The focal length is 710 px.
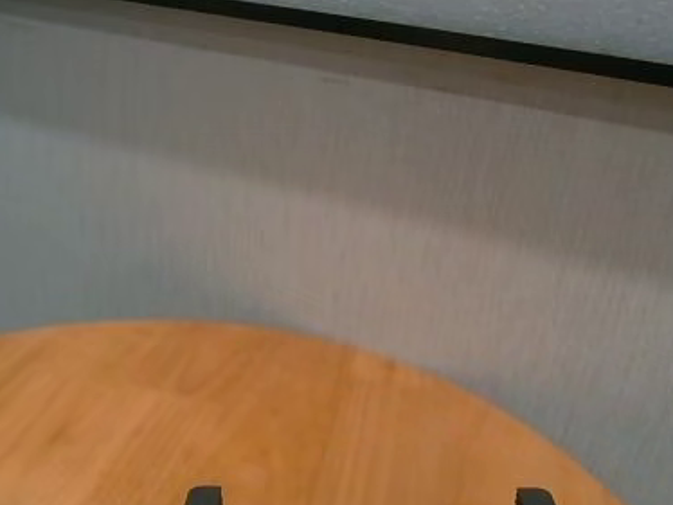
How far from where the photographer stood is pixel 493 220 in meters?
0.49

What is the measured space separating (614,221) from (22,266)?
55.4 cm

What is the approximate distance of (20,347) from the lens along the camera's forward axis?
1.711ft

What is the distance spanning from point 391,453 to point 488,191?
0.613 ft

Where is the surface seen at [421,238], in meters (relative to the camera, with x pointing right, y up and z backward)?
(0.061, 0.010, -0.518)

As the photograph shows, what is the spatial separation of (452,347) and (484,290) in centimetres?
5.5

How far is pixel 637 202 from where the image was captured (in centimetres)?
44.9

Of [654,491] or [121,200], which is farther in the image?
[121,200]

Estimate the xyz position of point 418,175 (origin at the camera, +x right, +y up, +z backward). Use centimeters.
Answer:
(5.7, 5.3, -50.4)

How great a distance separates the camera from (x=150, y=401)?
47.6 centimetres

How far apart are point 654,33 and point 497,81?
0.10 meters

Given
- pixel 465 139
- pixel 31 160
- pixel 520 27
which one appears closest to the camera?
pixel 520 27

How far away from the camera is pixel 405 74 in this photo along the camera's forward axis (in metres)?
0.48

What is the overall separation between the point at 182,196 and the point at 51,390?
7.79 inches

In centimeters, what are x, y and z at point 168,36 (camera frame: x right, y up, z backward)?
(-12.8, 16.3, -55.2)

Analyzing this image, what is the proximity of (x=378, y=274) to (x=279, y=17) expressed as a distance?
0.19 m

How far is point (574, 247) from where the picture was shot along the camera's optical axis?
473 millimetres

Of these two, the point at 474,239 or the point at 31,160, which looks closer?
the point at 474,239

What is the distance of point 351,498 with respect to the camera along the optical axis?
1.340ft

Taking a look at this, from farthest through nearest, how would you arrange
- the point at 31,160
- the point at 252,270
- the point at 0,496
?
the point at 31,160 → the point at 252,270 → the point at 0,496

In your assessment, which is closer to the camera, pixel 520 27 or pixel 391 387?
pixel 520 27

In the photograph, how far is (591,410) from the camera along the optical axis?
504 mm

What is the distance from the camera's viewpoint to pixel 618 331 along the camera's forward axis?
47.8cm
